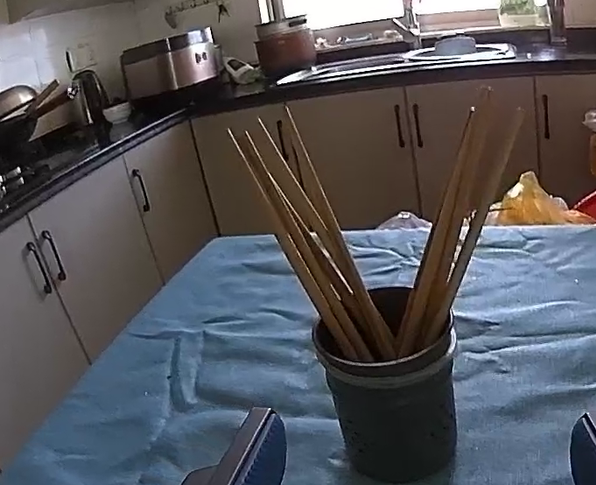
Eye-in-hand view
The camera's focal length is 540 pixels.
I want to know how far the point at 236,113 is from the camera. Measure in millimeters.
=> ~1693 mm.
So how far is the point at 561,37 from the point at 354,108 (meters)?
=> ~0.801 m.
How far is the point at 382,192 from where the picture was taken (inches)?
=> ~64.7 in.
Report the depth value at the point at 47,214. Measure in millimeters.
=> ~1196 mm.
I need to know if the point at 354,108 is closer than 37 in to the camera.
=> No.
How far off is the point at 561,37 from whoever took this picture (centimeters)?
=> ~161.6 cm.
